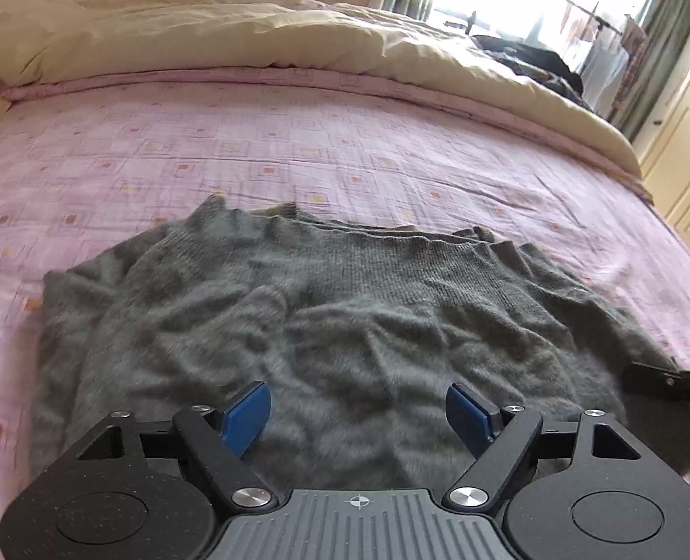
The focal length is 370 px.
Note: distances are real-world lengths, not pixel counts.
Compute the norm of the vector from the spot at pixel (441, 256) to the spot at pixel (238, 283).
Around 5.9 inches.
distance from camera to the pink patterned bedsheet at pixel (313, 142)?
Around 14.8 inches.
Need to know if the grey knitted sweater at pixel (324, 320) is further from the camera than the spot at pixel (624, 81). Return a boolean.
False
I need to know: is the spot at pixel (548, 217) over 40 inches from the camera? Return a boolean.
False
